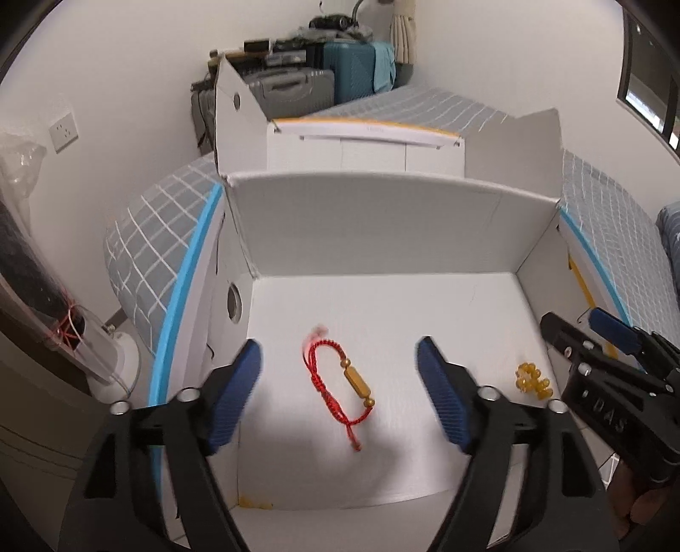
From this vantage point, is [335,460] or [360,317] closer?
[335,460]

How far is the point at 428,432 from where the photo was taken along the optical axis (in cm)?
17.8

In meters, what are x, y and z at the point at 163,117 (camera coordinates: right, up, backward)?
(-0.553, 0.512, -0.570)

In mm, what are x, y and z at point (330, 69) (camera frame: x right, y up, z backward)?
(-29, 761, -724)

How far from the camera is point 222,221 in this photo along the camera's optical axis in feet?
0.568

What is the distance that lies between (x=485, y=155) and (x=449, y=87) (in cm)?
92.8

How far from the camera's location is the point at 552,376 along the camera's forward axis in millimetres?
201

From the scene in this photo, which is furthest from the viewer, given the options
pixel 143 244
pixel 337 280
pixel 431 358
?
pixel 143 244

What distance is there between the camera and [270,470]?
0.156 m

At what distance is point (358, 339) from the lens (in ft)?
0.752

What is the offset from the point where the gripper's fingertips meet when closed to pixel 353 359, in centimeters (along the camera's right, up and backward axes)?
(1.3, -3.5, -8.6)

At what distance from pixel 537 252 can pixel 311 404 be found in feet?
0.967

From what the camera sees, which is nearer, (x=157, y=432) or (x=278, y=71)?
(x=157, y=432)

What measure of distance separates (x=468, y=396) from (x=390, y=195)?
16.4cm

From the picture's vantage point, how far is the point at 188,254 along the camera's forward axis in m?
0.128

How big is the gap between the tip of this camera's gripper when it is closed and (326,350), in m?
0.094

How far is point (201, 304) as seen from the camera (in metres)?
0.131

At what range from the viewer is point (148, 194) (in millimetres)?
369

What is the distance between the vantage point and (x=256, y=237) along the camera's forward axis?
0.221 meters

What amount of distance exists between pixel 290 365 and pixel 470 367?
0.165 metres

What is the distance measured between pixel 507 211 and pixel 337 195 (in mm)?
166

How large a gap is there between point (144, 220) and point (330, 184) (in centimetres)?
32.7

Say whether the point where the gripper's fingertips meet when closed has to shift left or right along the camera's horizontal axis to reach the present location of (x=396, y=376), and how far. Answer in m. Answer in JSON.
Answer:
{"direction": "right", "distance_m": 0.050}

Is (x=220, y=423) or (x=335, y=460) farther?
(x=335, y=460)

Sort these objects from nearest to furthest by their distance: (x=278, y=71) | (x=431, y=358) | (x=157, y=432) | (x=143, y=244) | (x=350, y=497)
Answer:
(x=157, y=432) < (x=431, y=358) < (x=350, y=497) < (x=143, y=244) < (x=278, y=71)

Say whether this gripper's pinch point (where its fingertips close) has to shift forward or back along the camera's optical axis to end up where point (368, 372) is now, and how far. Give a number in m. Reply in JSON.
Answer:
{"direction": "forward", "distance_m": 0.080}

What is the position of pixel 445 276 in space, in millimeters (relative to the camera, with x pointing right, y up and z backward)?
(121, 3, -279)
